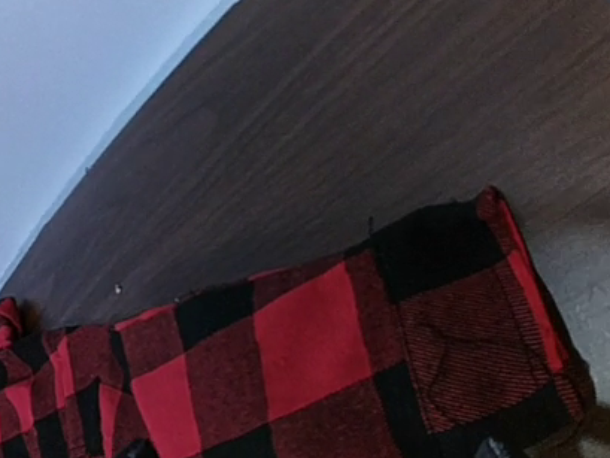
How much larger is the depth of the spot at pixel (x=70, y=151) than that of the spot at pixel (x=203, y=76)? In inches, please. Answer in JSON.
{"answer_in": 3.9}

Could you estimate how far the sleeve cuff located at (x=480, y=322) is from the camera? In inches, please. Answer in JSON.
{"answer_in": 5.1}

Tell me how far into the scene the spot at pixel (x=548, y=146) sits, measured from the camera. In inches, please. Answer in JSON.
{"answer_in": 5.4}

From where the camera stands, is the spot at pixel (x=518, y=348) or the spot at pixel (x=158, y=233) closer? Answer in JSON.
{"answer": "spot at pixel (x=518, y=348)"}

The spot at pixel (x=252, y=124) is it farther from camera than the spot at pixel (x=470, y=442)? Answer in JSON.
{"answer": true}

